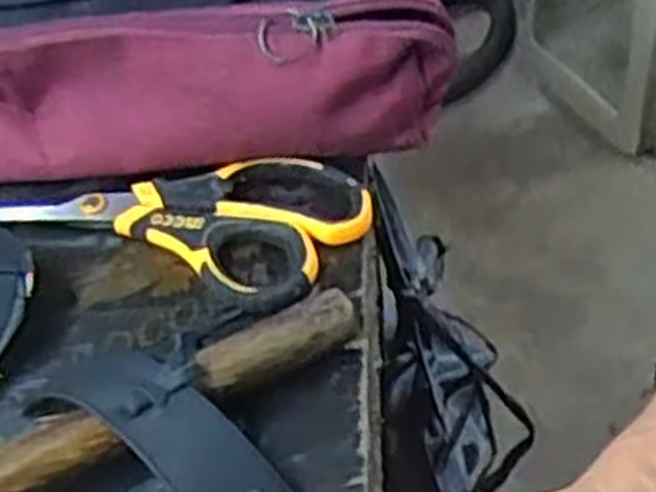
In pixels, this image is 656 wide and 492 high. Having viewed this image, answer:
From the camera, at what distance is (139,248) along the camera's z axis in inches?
18.38

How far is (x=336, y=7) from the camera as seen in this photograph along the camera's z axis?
0.461 metres

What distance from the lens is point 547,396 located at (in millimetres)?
1248

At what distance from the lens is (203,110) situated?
1.521 feet

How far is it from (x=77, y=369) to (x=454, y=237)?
0.984 meters

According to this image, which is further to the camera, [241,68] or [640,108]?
[640,108]

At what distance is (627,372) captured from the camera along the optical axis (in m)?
1.263

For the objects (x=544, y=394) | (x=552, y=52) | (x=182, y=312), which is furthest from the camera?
(x=552, y=52)

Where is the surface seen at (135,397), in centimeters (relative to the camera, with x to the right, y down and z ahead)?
(-6.8, 5.4, 37.0)

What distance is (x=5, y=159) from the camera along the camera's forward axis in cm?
49.5

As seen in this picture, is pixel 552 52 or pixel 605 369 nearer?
pixel 605 369

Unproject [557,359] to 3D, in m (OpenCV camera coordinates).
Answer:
(0.288, 0.143, 1.284)

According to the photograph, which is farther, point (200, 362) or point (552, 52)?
point (552, 52)

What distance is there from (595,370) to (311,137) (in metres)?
0.893

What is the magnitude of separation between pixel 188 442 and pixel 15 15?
0.894ft

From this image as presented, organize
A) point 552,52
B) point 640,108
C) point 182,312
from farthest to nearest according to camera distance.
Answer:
point 552,52 > point 640,108 > point 182,312

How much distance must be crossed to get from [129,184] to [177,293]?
0.069 m

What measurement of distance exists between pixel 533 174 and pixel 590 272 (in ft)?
0.542

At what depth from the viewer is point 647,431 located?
282 millimetres

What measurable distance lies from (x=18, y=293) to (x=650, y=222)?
1.140 meters

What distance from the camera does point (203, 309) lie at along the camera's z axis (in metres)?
0.434

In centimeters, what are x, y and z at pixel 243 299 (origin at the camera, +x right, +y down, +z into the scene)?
(-3.5, 2.3, 43.1)

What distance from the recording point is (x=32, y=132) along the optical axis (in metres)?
0.485
